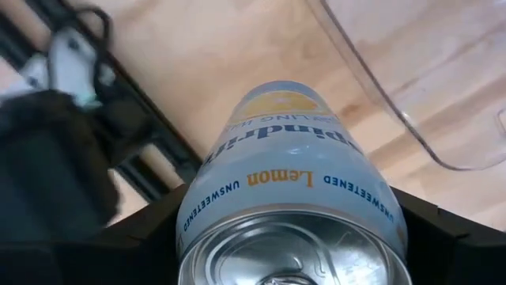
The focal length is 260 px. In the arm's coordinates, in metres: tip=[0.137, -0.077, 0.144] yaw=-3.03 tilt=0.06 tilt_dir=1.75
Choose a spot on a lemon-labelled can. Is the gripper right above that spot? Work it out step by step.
Lemon-labelled can: pixel (291, 214)
Going straight down, the gripper lands at: (265, 100)
Gap right in the picture ~ -0.002 m
Gap up in the picture ~ 0.026 m (as if seen from straight overhead; perspective puts the point's pixel below the landing spot)
Picture right, in the arm's axes = (cos(yaw), sin(yaw)) = (cos(-3.03), sin(-3.03)) = (-0.994, -0.111)
Picture up, in the arm's axes = (-sin(yaw), cos(yaw)) = (0.111, -0.994)
Move = gap right * picture right + gap up * picture up = -0.002 * (-0.994, -0.111) + 0.026 * (0.111, -0.994) = (0.005, -0.026) m
Goal = tip + move = (0.137, -0.077) + (0.005, -0.026) = (0.142, -0.103) m
Length of the move = sqrt(0.005**2 + (-0.026)**2) = 0.026 m
Lined up (within 0.02 m)? 0.026 >= 0.02, so no
